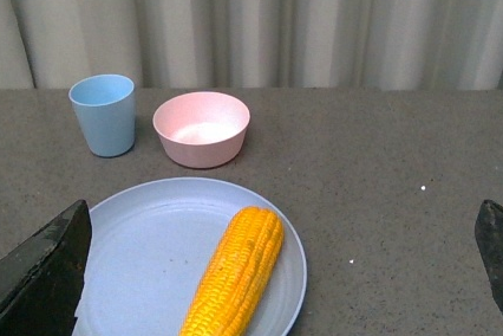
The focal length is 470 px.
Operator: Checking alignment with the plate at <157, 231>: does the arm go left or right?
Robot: left
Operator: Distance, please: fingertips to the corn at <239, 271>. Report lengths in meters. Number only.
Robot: 0.29
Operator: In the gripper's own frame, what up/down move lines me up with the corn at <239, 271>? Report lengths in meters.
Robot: down by 0.23
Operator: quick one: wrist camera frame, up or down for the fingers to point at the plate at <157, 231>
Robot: down
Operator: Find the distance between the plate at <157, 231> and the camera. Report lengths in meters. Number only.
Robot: 0.46
